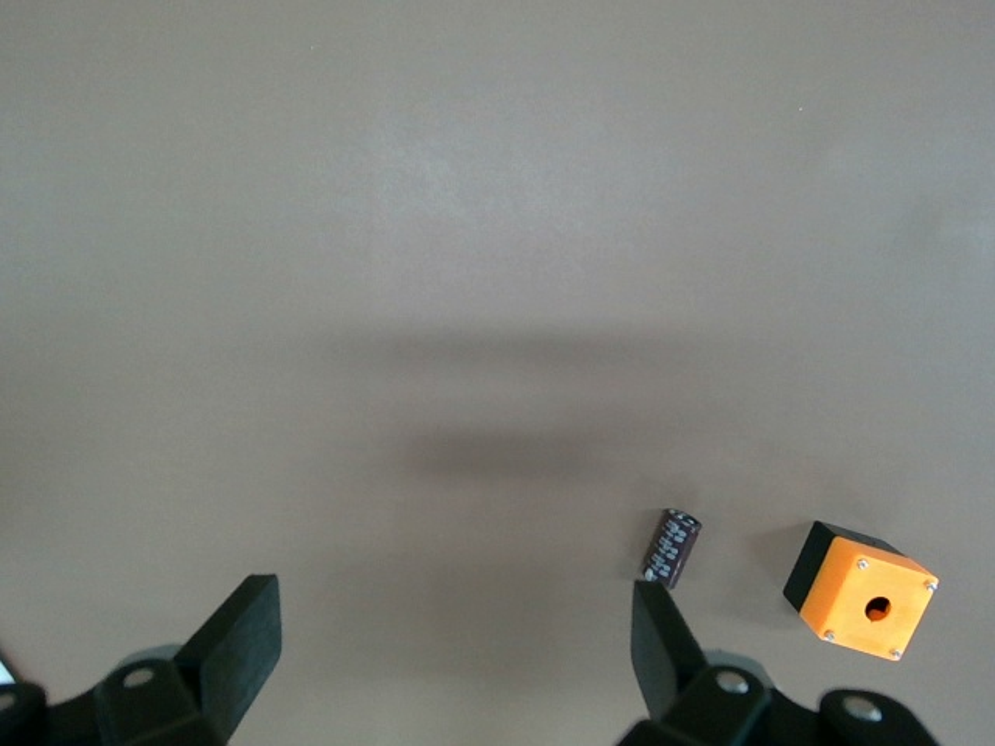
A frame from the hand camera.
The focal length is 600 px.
Query: left/right distance from the fingertips to the cylinder at (672, 547)
Measure in cm. Digits only. Positive means right.
Result: 15.6
Query: How far should the end effector advance along its axis to be level with the cylinder at (672, 547)? Measure in cm. Digits only.
Result: 32.2
